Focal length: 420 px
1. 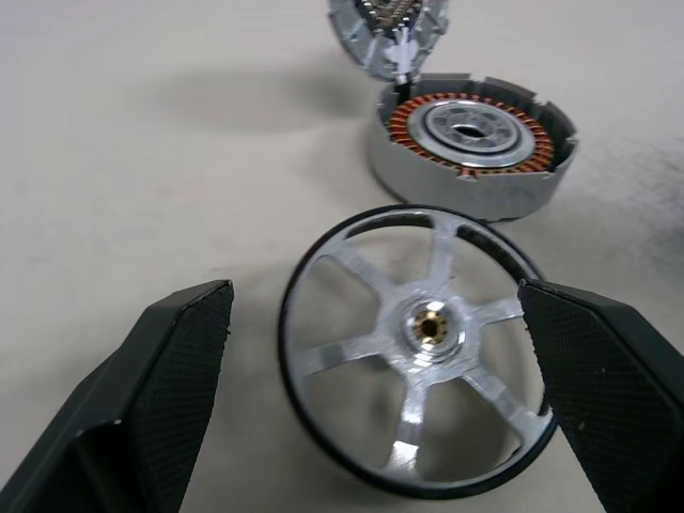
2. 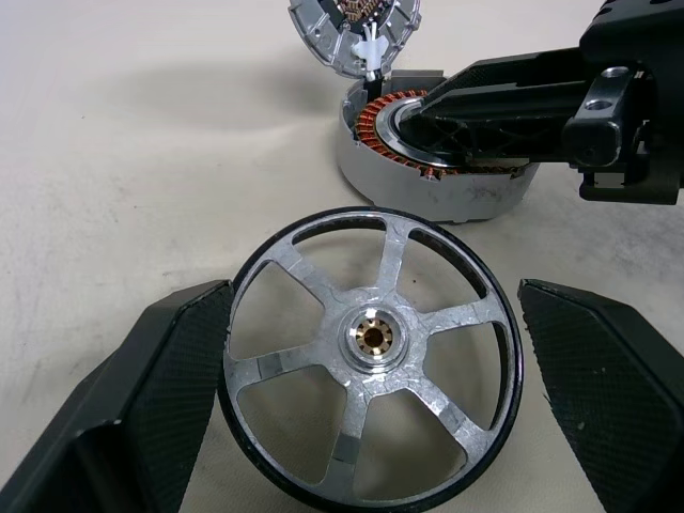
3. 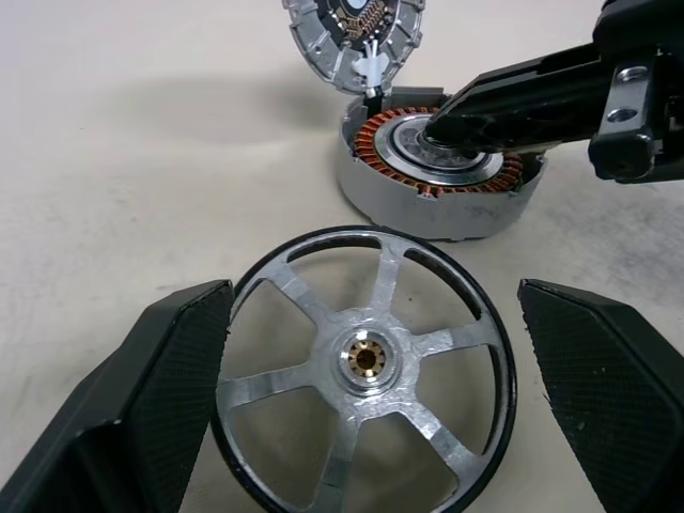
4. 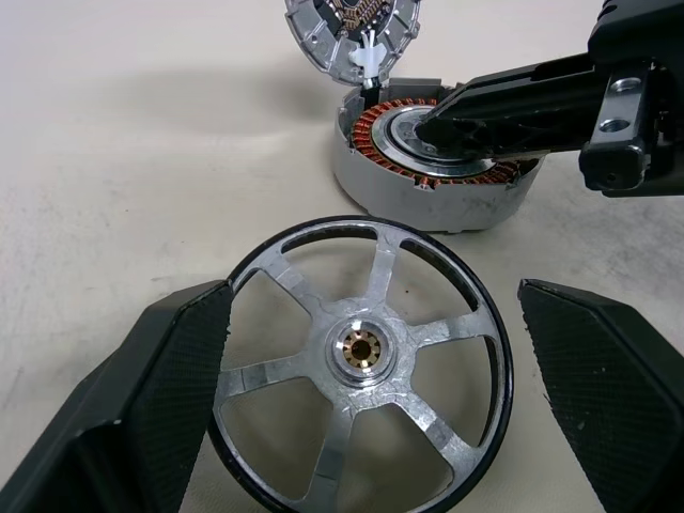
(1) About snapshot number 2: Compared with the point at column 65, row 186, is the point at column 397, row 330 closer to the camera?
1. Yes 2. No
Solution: 1
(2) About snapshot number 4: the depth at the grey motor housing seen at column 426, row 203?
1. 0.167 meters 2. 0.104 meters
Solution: 1
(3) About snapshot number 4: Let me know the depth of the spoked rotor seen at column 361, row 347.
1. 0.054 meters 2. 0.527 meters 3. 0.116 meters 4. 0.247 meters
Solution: 3
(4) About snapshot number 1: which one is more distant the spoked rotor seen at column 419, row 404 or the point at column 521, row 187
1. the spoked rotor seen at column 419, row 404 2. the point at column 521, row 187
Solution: 2
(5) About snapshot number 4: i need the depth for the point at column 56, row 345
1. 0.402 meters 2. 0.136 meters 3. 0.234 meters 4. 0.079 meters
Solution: 2
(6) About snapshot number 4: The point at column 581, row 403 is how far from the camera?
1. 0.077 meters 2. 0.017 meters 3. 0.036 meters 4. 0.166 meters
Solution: 1
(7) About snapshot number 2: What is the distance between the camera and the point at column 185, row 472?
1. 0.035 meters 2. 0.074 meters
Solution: 2
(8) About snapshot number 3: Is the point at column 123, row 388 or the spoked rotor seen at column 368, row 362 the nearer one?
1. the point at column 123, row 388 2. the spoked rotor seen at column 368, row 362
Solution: 1
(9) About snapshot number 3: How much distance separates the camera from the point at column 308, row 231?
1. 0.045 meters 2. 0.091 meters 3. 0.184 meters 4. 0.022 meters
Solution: 3
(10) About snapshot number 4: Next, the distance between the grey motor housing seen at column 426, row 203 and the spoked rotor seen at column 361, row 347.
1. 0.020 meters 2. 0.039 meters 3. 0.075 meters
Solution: 3
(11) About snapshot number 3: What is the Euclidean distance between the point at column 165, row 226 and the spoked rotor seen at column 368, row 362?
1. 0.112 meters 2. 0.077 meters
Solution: 1
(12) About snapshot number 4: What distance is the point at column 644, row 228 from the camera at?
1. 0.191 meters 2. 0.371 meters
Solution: 1
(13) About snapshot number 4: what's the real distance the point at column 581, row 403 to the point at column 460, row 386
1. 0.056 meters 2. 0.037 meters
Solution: 1
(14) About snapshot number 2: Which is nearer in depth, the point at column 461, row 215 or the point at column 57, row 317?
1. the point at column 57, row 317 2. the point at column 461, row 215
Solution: 1
